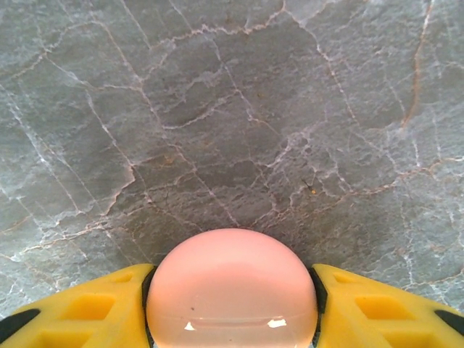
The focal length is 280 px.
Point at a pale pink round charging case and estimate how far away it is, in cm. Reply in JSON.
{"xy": [230, 288], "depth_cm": 7.4}
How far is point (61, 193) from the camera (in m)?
0.09
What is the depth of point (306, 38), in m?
0.07
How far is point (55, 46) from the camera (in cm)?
7.1
